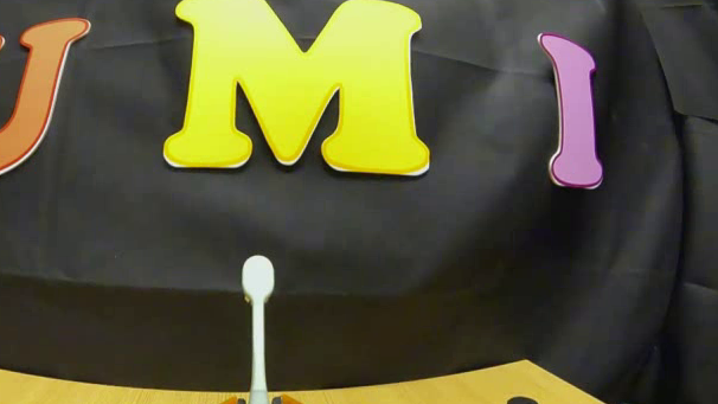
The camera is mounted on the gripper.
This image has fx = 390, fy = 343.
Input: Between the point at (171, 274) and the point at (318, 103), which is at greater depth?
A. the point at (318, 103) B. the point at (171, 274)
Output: A
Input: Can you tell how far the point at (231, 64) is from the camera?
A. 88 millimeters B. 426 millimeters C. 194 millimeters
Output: B
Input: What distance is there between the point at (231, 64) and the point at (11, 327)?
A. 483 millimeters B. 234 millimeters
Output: A
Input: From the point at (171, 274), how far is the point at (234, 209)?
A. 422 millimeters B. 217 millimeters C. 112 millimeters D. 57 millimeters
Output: C
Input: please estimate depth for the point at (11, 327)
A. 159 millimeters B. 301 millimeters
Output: B
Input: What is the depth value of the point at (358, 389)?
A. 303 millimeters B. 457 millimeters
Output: B
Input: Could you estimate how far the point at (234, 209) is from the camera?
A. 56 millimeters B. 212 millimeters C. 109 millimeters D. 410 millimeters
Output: D
